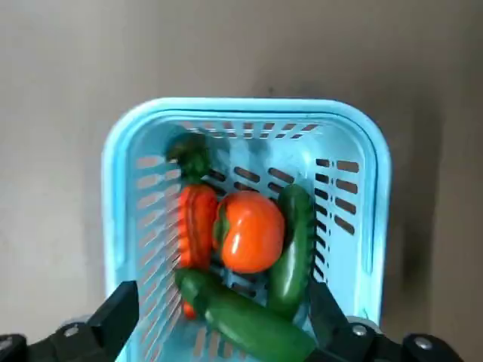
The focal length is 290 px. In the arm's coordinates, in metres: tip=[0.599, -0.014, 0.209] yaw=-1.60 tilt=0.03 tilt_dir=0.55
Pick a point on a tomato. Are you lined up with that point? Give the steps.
Tomato: pixel (249, 226)
Where the gripper would land: (236, 227)
Error right in the image ≈ 0.013 m
Error up in the image ≈ 0.000 m
Image right, in the arm's axes = (cos(yaw), sin(yaw)) = (cos(-1.60), sin(-1.60)) = (-0.029, -1.000)
Image up, in the arm's axes = (-sin(yaw), cos(yaw)) = (1.000, -0.029)
Move = error right × image right + error up × image up = 0.013 × (-0.029, -1.000) + 0.000 × (1.000, -0.029) = (0.000, -0.013) m
New position = tip + move = (0.599, -0.014) + (0.000, -0.013) = (0.599, -0.027) m
Distance to move = √(0.000² + (-0.013)²) = 0.013 m
Lined up (within 0.02 m)? 0.013 < 0.02, so yes
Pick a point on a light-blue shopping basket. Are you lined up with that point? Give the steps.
Light-blue shopping basket: pixel (322, 146)
Where the gripper would land: (236, 227)
Error right in the image ≈ 0.087 m
Error up in the image ≈ 0.078 m
Image right, in the arm's axes = (cos(yaw), sin(yaw)) = (cos(-1.60), sin(-1.60)) = (-0.029, -1.000)
Image up, in the arm's axes = (-sin(yaw), cos(yaw)) = (1.000, -0.029)
Move = error right × image right + error up × image up = 0.087 × (-0.029, -1.000) + 0.078 × (1.000, -0.029) = (0.075, -0.089) m
New position = tip + move = (0.599, -0.014) + (0.075, -0.089) = (0.674, -0.103) m
Distance to move = √(0.075² + (-0.089)²) = 0.116 m
Lined up (within 0.02 m)? 0.116 ≥ 0.02, so no
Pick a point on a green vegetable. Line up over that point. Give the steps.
Green vegetable: pixel (257, 331)
Where the gripper would land: (236, 227)
Error right in the image ≈ 0.020 m
Error up in the image ≈ -0.104 m
Image right, in the arm's axes = (cos(yaw), sin(yaw)) = (cos(-1.60), sin(-1.60)) = (-0.029, -1.000)
Image up, in the arm's axes = (-sin(yaw), cos(yaw)) = (1.000, -0.029)
Move = error right × image right + error up × image up = 0.020 × (-0.029, -1.000) + (-0.104) × (1.000, -0.029) = (-0.105, -0.017) m
New position = tip + move = (0.599, -0.014) + (-0.105, -0.017) = (0.494, -0.031) m
Distance to move = √((-0.105)² + (-0.017)²) = 0.106 m
Lined up before the move (within 0.02 m)? 0.106 ≥ 0.02, so no
